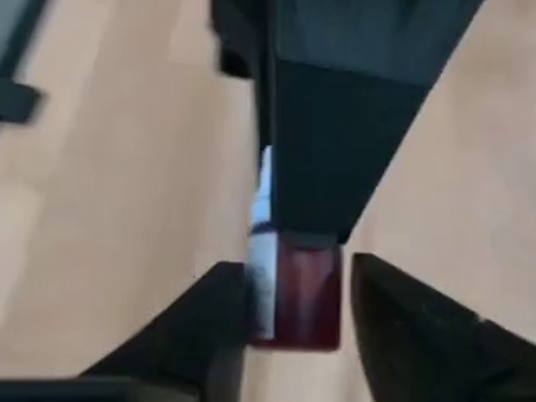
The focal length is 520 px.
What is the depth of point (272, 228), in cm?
9.3
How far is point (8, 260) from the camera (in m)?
0.278
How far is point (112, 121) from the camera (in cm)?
31.4
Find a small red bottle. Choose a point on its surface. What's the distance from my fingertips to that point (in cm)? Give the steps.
Where the fingertips would meet: at (299, 271), depth ≈ 10.9 cm
Small red bottle: at (296, 268), depth ≈ 9.2 cm
Forward = object depth − fingertip depth = 9.2 − 10.9 = -1.7 cm
Right of the fingertips ≈ -0.2 cm
Down from the fingertips ≈ -0.3 cm
Distance = √(forward² + right² + down²) = √((-1.7)² + (-0.2)² + (-0.3)²) = 1.7 cm
